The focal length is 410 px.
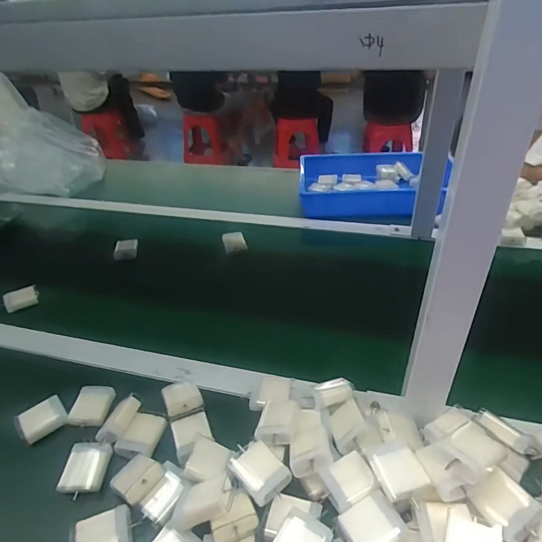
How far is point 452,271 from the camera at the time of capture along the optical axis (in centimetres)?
34.2

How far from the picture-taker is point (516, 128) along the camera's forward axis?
27.1 centimetres

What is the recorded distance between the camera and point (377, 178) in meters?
1.00

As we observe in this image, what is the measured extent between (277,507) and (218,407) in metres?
0.14

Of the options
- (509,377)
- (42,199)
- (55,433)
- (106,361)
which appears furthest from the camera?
(42,199)

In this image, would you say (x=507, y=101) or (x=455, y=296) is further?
(x=455, y=296)

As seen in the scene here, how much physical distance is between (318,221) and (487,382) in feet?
1.56

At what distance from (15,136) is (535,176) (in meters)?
1.35

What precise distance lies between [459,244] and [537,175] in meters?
0.89

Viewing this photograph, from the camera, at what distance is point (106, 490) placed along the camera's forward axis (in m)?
0.43

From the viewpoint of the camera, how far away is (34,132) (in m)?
1.11

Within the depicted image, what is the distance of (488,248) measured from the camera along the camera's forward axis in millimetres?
321

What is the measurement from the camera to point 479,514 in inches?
13.95

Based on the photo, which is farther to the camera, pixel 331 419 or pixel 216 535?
pixel 331 419

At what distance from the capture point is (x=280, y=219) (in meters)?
0.91

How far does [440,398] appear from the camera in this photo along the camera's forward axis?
16.98 inches

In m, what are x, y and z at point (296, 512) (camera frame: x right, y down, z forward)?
(0.023, 0.220, 0.372)

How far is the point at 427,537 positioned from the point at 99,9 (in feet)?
1.73

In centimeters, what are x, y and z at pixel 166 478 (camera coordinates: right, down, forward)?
(-10.7, 21.2, 41.9)

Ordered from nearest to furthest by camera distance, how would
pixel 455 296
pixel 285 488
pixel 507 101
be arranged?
1. pixel 507 101
2. pixel 455 296
3. pixel 285 488

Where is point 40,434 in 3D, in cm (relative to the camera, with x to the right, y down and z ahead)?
(-27.6, 19.6, 49.0)

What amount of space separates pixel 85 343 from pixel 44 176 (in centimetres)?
48.0

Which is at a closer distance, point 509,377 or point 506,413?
point 506,413
